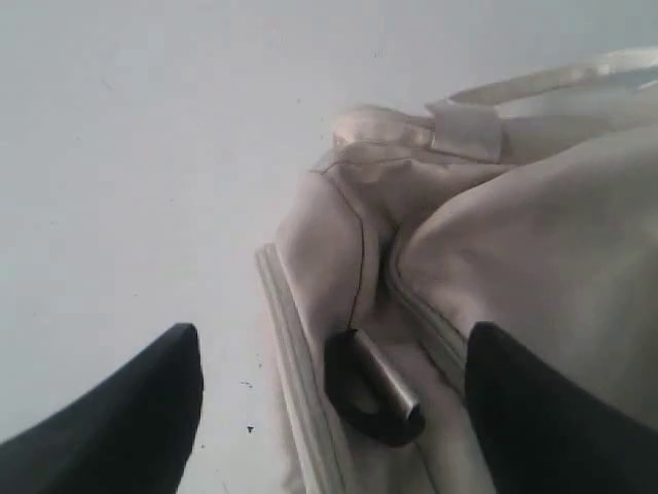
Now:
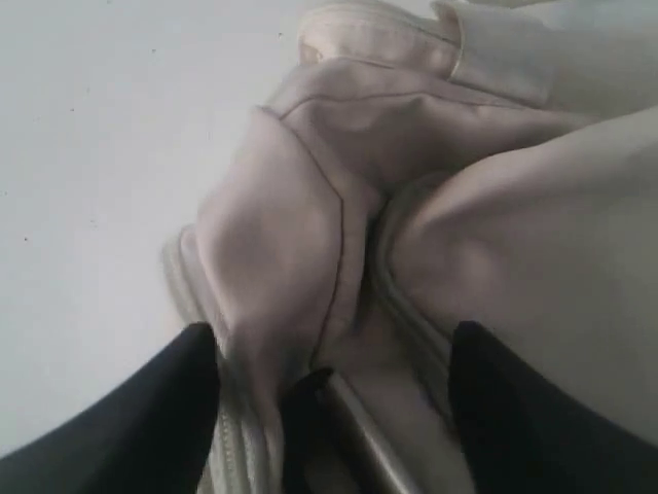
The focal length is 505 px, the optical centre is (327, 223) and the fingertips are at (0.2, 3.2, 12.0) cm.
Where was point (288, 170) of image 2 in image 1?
[328, 202]
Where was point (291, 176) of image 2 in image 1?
[330, 206]
